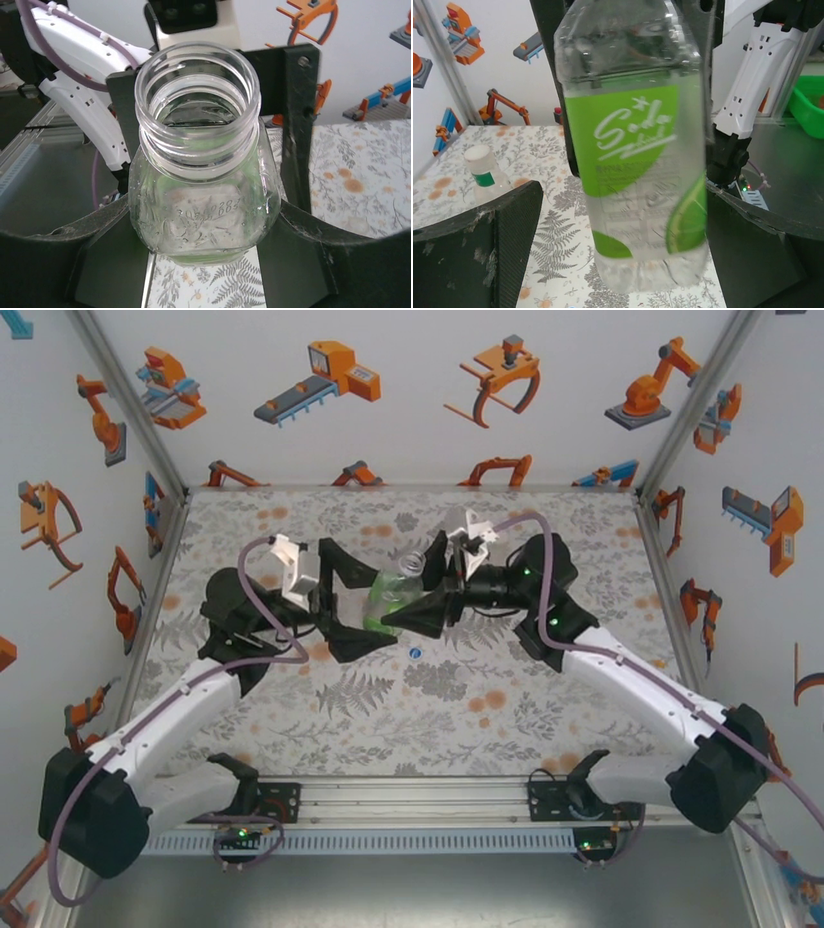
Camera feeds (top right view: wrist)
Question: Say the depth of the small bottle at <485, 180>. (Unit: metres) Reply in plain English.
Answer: The camera sees the small bottle at <485, 180> at a depth of 0.397 metres.

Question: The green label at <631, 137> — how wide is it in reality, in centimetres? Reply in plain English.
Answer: For the green label at <631, 137>, the width is 3.6 centimetres.

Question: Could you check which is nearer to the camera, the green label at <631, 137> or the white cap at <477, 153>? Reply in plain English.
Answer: Between the green label at <631, 137> and the white cap at <477, 153>, the lens is nearest to the green label.

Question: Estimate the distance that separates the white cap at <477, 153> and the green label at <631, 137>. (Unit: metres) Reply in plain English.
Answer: Straight-line distance, the white cap at <477, 153> to the green label at <631, 137>: 0.367 metres.

